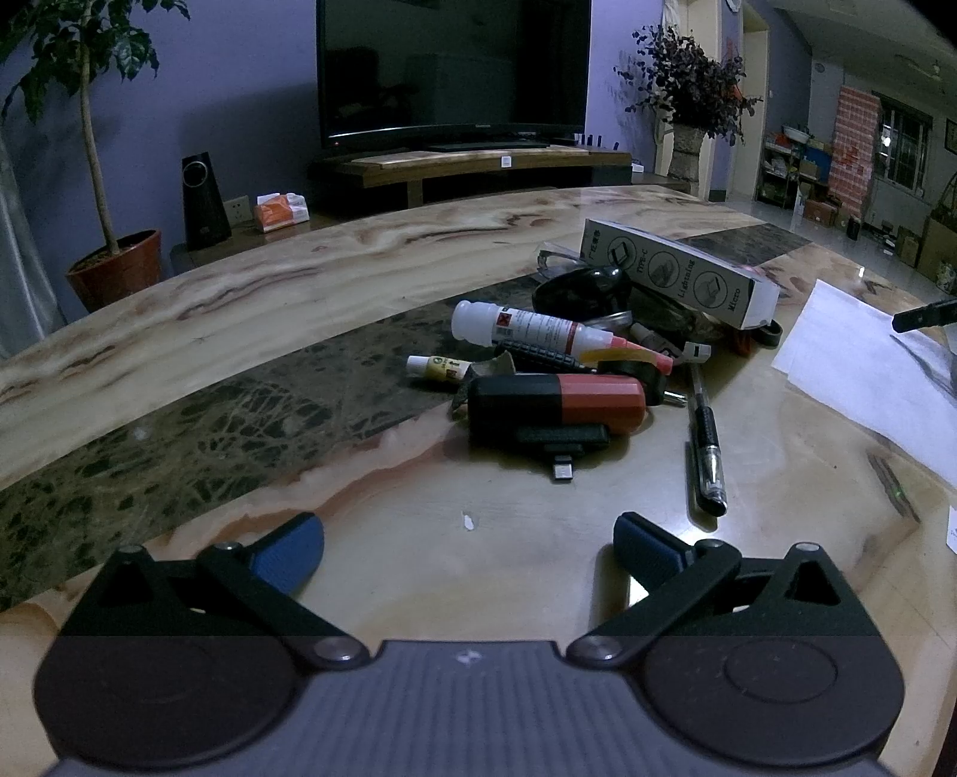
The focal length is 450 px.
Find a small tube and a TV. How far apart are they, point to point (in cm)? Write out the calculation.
Small tube: pixel (440, 369), depth ≈ 22.6 cm
TV: pixel (455, 66), depth ≈ 104.4 cm
Gap in the image plane ≈ 101.7 cm
Depth gap = 104.4 - 22.6 = 81.8 cm
Distance = √(gap in the image plane² + depth gap²) = √(101.7² + 81.8²) = 130.5 cm
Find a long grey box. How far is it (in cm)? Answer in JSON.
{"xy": [676, 272], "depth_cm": 24.1}
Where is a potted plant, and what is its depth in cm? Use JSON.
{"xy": [114, 269], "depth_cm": 64.7}
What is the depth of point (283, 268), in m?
0.385
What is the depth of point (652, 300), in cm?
26.0
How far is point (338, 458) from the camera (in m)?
0.189
